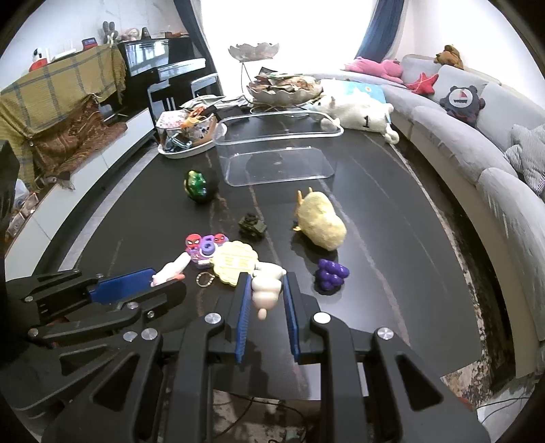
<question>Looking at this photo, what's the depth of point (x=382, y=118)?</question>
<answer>518 mm</answer>
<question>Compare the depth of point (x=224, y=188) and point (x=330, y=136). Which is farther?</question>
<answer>point (x=224, y=188)</answer>
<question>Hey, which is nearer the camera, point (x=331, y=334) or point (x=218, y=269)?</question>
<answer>point (x=331, y=334)</answer>
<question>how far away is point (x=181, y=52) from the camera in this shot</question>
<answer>1948 mm</answer>
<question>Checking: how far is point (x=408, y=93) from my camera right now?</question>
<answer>1145 mm</answer>
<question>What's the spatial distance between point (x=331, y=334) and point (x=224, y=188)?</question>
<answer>357 mm</answer>
